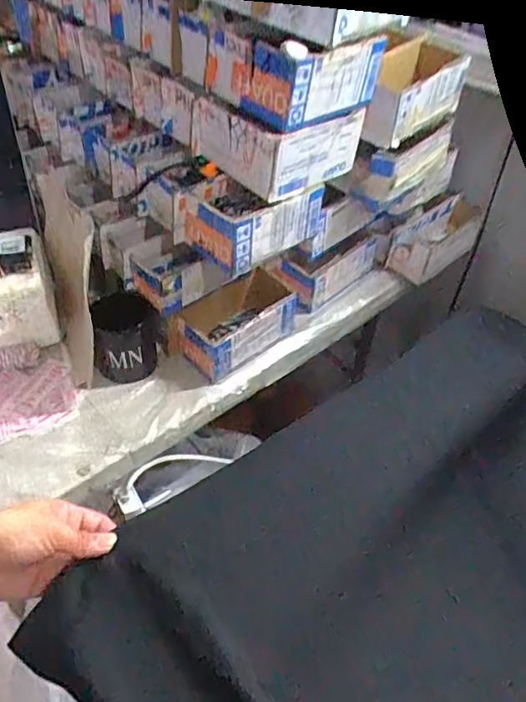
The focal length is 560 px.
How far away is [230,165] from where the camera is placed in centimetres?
68.4

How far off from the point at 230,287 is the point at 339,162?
0.756 ft

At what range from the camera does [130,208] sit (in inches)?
29.36

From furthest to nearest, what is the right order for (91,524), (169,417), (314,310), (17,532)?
(314,310) > (169,417) > (91,524) > (17,532)

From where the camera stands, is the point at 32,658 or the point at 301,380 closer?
the point at 32,658

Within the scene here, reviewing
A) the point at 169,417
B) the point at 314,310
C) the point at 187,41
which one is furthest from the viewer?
the point at 314,310

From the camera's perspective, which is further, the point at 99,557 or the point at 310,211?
the point at 310,211

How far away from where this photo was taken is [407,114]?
0.725 m

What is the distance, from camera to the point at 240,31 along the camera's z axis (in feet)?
1.929

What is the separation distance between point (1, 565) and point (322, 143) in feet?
1.798

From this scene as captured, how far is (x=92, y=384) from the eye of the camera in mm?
772

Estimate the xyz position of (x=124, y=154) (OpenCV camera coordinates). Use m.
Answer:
(-0.185, -0.263, 0.749)

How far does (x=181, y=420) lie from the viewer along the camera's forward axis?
75.4cm

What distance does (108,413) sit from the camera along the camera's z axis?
0.753 metres

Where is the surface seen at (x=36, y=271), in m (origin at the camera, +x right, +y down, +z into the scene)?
(-0.302, -0.106, 0.746)

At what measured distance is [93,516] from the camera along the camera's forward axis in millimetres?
517

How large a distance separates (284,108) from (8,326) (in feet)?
1.553

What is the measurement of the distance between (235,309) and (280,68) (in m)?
0.354

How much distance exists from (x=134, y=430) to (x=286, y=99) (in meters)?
0.444

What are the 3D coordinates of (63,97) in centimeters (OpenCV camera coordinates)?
(-31.1, -39.4, 87.1)

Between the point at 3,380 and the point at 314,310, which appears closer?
the point at 3,380

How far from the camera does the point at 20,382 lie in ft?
2.553

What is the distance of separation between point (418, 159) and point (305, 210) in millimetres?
209
